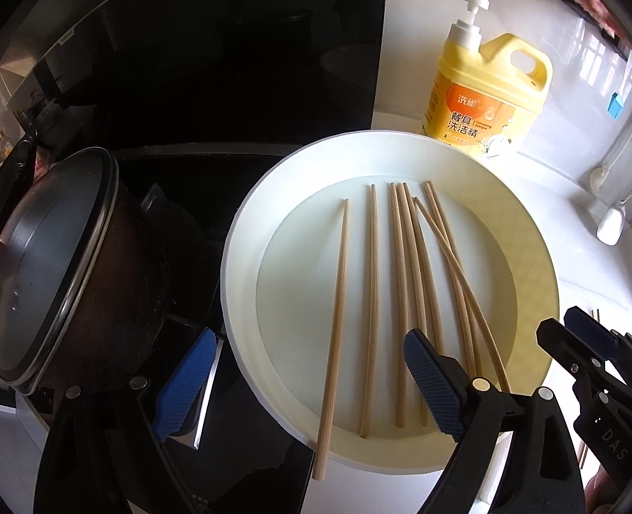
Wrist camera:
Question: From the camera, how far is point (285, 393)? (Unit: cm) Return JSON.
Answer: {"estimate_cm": 16.9}

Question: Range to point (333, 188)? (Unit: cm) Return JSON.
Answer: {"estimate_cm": 26.2}

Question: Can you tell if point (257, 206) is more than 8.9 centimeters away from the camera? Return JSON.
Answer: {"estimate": true}

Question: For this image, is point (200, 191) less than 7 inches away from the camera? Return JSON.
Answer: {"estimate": false}

